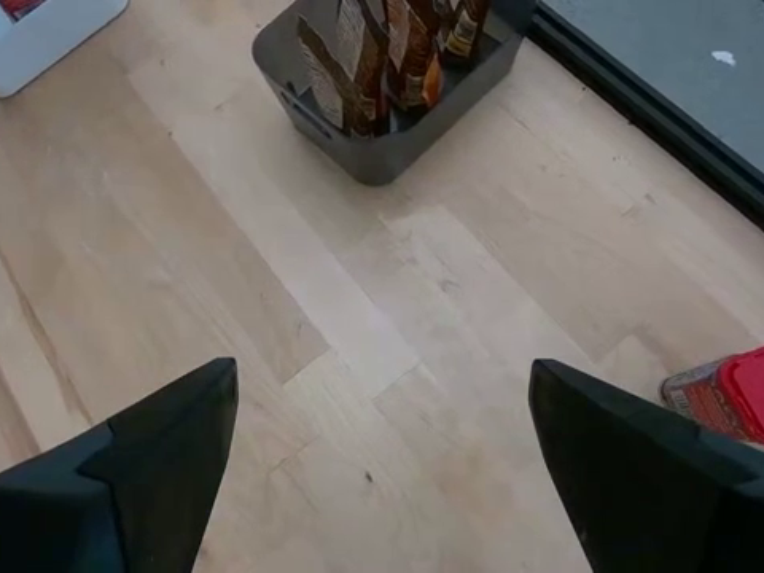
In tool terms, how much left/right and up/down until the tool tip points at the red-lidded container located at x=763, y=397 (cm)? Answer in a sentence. Aligning the claw with the red-lidded container located at x=763, y=397 in the gripper's frame takes 21.4 cm to the right and 9.1 cm down.
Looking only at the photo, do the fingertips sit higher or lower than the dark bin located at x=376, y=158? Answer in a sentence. The fingertips are lower in the photo.
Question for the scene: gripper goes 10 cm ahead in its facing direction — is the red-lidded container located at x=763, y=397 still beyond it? Yep
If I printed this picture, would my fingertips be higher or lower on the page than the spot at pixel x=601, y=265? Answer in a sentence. The fingertips are lower in the picture.
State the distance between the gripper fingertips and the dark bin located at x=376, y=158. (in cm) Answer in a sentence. The dark bin located at x=376, y=158 sits 29.1 cm from the gripper's fingertips.
